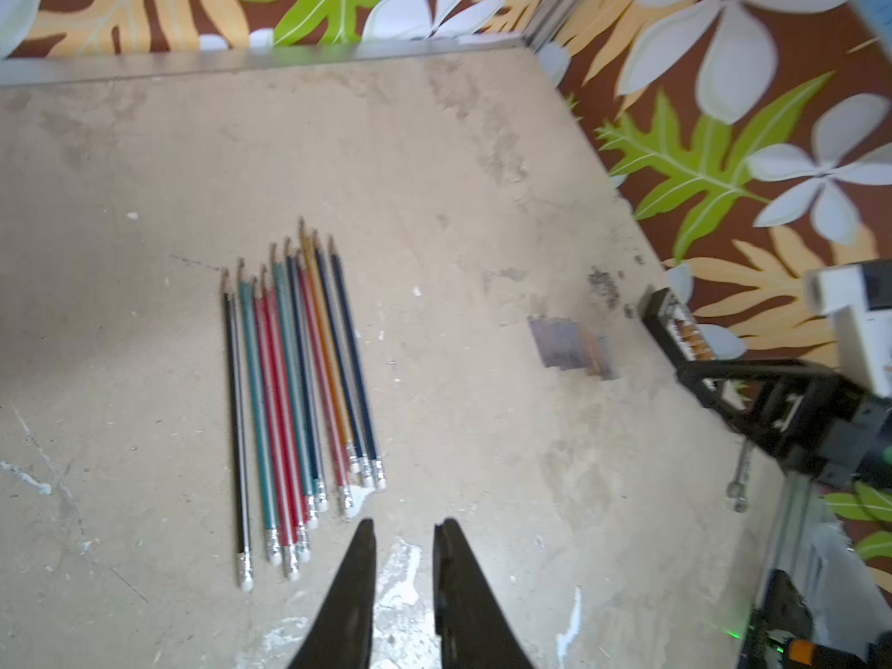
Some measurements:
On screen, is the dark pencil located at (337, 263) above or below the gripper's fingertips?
above

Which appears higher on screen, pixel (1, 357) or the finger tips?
pixel (1, 357)

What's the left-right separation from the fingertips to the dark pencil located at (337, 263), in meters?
0.056 left

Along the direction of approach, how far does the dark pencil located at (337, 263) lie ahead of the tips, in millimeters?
230

